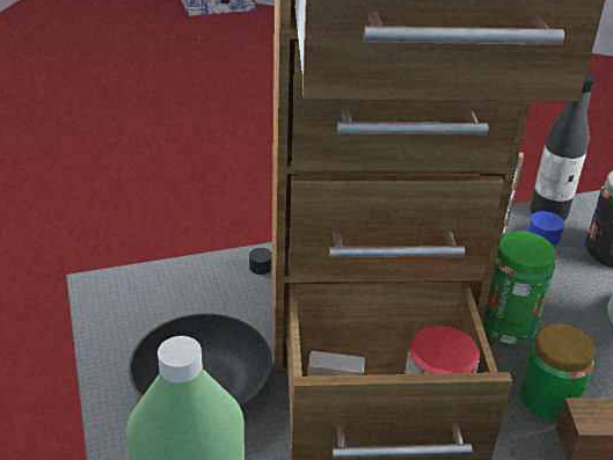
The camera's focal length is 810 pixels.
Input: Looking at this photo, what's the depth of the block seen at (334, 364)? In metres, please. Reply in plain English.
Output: 0.936 m or so.
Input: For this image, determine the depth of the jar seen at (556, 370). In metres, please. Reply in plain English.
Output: Maybe 0.889 m.
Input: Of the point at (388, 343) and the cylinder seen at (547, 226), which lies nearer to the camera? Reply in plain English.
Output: The point at (388, 343) is closest.
